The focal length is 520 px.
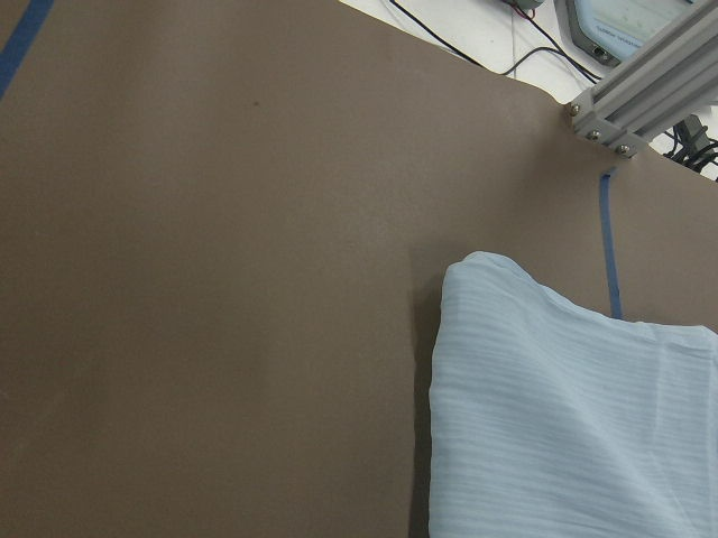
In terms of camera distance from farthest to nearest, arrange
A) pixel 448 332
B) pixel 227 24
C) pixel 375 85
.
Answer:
pixel 375 85
pixel 227 24
pixel 448 332

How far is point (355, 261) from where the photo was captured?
0.977ft

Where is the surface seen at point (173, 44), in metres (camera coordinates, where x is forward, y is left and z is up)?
(0.300, 0.107, 0.131)

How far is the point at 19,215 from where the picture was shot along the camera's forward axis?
0.762ft

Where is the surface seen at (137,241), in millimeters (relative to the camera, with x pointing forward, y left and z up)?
(250, 106, 15)

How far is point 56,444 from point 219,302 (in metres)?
0.089

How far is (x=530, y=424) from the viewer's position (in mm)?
295

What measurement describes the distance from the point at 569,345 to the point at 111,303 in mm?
266

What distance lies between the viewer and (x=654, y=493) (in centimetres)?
31.7

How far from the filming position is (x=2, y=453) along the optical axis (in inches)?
7.82

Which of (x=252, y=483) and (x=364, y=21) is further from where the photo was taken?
(x=364, y=21)

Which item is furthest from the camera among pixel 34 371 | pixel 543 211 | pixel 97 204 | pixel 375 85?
pixel 543 211

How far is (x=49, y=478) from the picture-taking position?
20.2 centimetres

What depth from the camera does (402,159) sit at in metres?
0.341

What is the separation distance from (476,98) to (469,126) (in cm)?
3.1

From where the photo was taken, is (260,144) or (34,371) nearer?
(34,371)

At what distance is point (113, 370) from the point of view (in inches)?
8.87

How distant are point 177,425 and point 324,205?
14.2 centimetres

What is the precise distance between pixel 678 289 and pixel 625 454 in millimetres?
160

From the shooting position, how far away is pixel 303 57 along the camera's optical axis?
338 millimetres

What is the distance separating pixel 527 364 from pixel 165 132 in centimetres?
23.4

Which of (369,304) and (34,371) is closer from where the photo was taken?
(34,371)

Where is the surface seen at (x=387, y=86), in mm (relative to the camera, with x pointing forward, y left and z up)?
(360, -19, 128)
